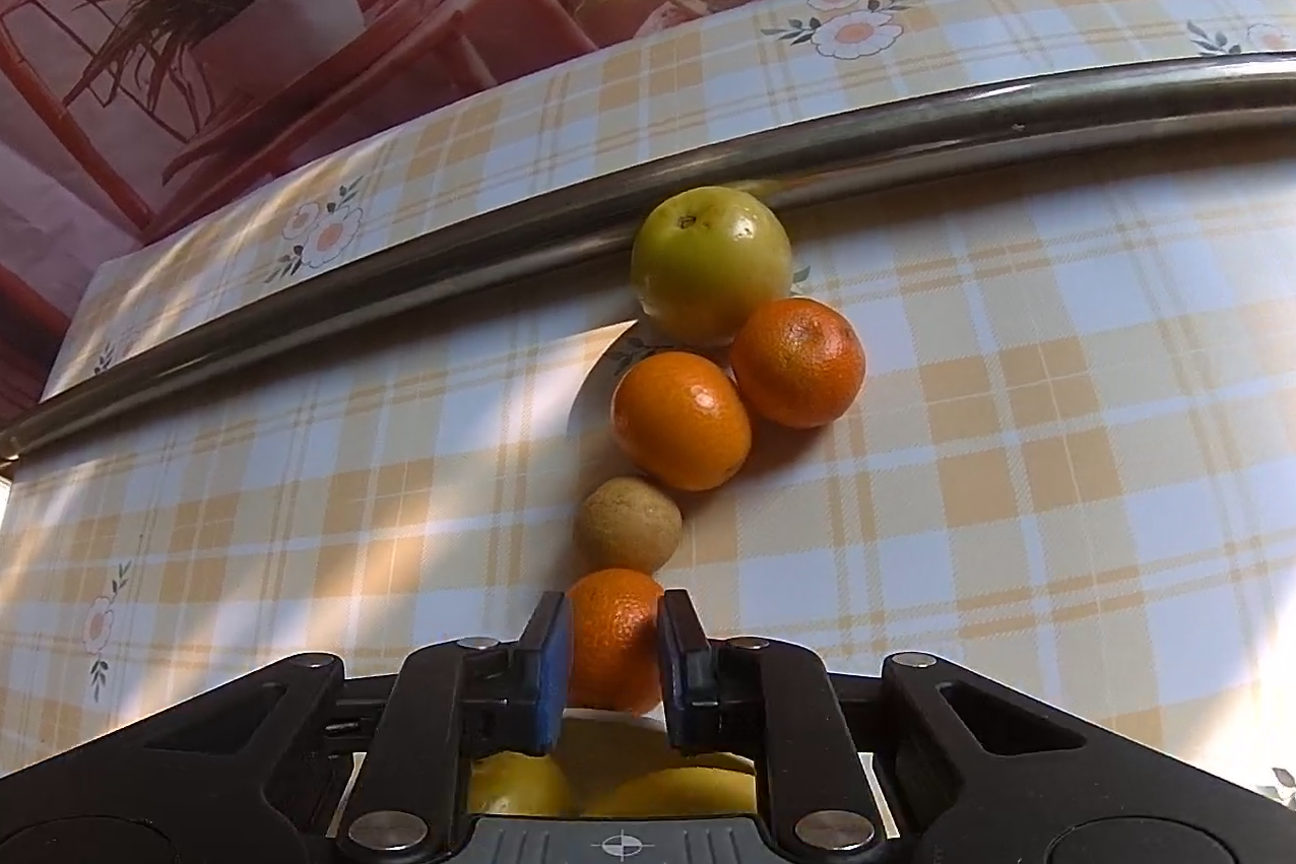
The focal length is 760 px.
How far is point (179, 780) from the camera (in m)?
0.057
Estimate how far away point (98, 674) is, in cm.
29.2
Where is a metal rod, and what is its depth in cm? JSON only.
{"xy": [888, 144], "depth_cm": 21.3}
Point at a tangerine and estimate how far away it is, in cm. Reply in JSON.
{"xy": [797, 355], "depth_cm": 18.9}
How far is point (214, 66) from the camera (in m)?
0.496
